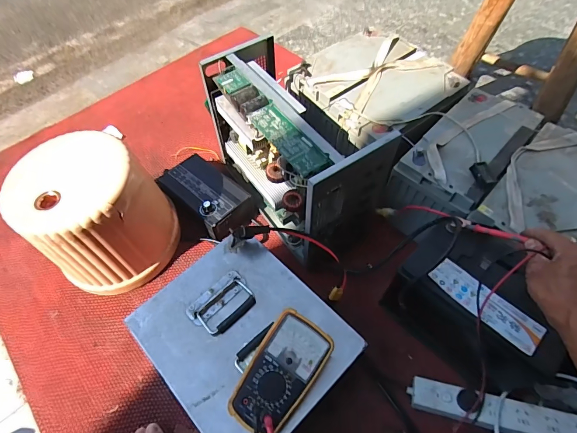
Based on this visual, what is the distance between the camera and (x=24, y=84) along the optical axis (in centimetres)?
128.8

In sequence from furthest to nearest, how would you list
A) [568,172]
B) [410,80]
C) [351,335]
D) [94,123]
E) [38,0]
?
[38,0] > [94,123] > [410,80] > [568,172] > [351,335]

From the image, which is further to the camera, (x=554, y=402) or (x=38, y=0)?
(x=38, y=0)

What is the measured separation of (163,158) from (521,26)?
4.735 feet

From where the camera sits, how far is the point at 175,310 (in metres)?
0.579

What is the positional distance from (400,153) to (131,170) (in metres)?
0.543

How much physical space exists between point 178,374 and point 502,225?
600 millimetres

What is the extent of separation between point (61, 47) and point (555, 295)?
180.4 centimetres

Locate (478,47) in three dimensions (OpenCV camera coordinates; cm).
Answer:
(45.8, -40.7, 84.4)

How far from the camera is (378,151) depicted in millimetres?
573

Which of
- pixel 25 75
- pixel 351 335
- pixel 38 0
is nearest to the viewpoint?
pixel 351 335

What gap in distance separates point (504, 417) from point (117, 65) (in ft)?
5.162

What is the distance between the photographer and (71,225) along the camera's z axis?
1.924 feet

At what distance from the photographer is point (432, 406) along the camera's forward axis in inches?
24.43

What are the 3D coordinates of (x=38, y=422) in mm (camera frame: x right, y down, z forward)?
(-470, 387, 627)

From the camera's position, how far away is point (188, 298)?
0.591 m

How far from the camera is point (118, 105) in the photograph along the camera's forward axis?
1133 mm

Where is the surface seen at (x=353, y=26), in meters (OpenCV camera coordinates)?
(0.258, -0.757, 1.376)

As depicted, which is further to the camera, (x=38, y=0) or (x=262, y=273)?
(x=38, y=0)

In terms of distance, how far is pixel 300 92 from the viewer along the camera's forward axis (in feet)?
2.843

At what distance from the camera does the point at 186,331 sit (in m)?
0.561

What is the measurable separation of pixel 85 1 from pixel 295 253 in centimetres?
167.9

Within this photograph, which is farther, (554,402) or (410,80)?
(410,80)
